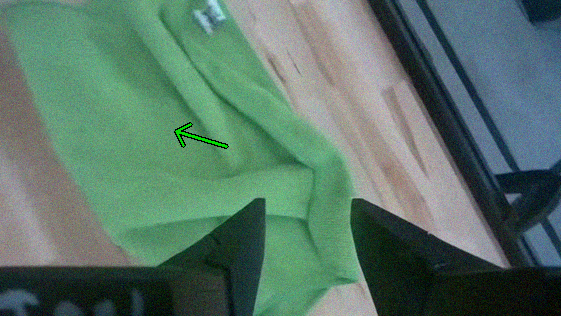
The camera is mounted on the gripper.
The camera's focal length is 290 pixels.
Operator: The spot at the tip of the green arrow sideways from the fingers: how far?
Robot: Estimate: 9.2 cm left.
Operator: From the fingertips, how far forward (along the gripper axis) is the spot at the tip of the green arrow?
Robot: That'd be 11.6 cm.
